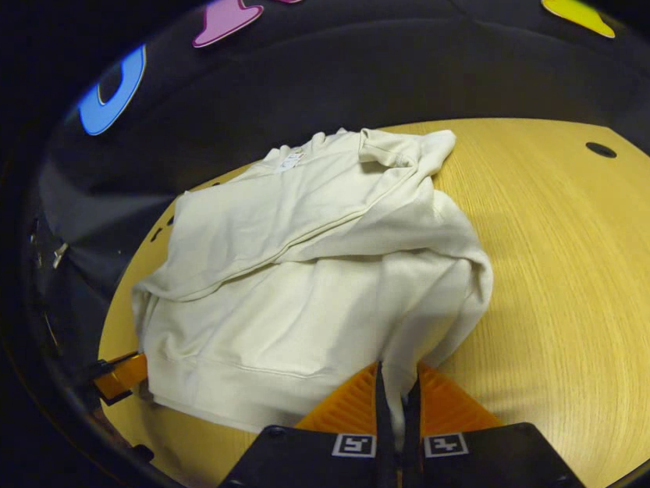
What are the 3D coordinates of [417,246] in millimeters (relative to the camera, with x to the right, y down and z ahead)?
(72, 2, 185)

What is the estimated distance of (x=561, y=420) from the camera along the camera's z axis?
6.0cm

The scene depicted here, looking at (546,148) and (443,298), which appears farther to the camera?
(546,148)

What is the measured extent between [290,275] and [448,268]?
0.137m

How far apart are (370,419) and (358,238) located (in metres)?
0.157

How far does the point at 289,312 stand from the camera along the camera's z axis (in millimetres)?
201

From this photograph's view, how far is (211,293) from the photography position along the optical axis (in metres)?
0.257

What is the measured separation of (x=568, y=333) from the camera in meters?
0.096

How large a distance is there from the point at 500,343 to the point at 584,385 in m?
0.077

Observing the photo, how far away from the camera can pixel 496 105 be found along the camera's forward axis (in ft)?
0.999

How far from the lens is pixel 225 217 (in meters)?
0.341

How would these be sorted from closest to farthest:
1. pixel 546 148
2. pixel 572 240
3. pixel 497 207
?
pixel 572 240, pixel 497 207, pixel 546 148

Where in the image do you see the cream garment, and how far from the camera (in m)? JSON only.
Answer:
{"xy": [295, 286], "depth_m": 0.219}

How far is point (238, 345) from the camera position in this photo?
186 mm

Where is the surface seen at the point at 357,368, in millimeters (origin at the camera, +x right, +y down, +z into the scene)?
(17, 91, 143)

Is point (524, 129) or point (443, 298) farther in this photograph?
point (524, 129)

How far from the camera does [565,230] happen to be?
5.72 inches

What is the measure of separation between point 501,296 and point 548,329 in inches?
1.83
